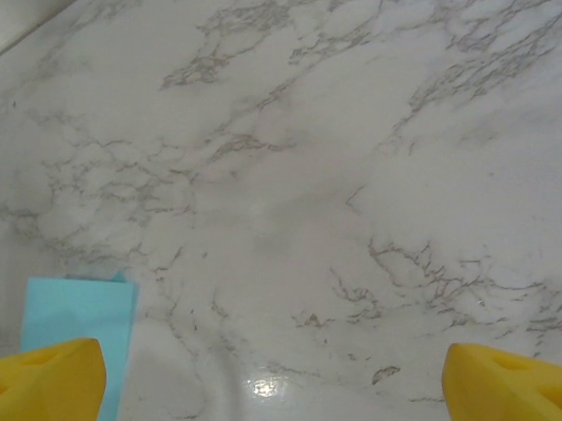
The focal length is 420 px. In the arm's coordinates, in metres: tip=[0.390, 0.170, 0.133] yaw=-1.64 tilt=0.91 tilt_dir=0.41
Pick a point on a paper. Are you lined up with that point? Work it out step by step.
Paper: pixel (77, 310)
Going straight down, the gripper lands at: (408, 357)
Gap right in the image ≈ -0.239 m
Gap up in the image ≈ 0.031 m
Image right, in the arm's axes = (cos(yaw), sin(yaw)) = (cos(-1.64), sin(-1.64)) = (-0.069, -0.998)
Image up, in the arm's axes = (-sin(yaw), cos(yaw)) = (0.998, -0.069)
Move = gap right × image right + gap up × image up = -0.239 × (-0.069, -0.998) + 0.031 × (0.998, -0.069) = (0.047, 0.236) m
Goal = tip + move = (0.390, 0.170) + (0.047, 0.236) = (0.437, 0.406) m
Length of the move = √(0.047² + 0.236²) = 0.241 m
Lined up (within 0.02 m)? 0.241 ≥ 0.02, so no
